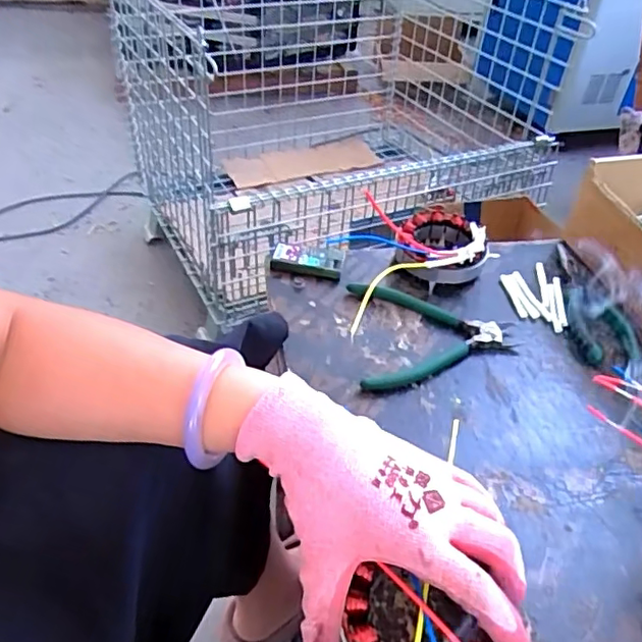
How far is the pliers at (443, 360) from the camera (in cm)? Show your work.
Edge pixels: (346, 286), (515, 352)
Actual span across the view ≈ 15.2 cm
Span in the image = √((515 - 346)² + (352 - 286)²) = 181 px
Focal length ≈ 590 px
Depth = focal length · actual span / span in the image = 590 · 15.2 / 181 = 49.5 cm
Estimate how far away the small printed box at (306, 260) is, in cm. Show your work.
Edge pixels: (272, 254), (342, 265)
Actual span across the view ≈ 6.7 cm
Span in the image = √((342 - 272)² + (265 - 254)²) = 71 px
Depth = focal length · actual span / span in the image = 590 · 6.7 / 71 = 55.7 cm
